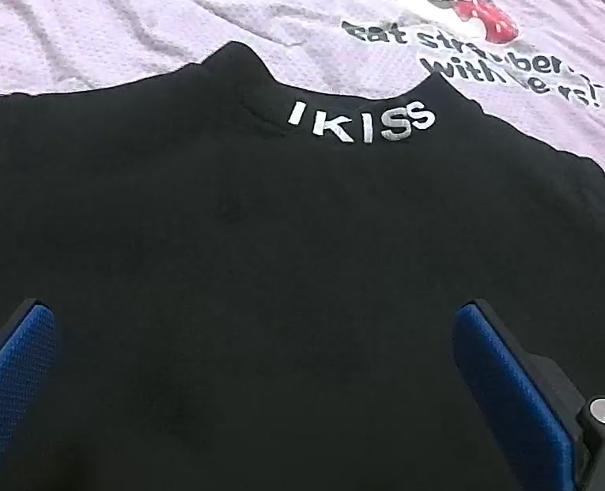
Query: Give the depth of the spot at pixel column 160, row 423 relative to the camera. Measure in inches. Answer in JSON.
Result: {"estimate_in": 5.8}
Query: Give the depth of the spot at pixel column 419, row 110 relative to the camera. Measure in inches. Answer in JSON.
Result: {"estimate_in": 10.9}
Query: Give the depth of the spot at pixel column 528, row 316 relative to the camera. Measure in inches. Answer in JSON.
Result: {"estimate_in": 8.5}
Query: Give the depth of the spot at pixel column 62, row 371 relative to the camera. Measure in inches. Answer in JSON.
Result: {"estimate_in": 5.8}
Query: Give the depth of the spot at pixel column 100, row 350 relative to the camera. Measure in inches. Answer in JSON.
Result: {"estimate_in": 6.0}
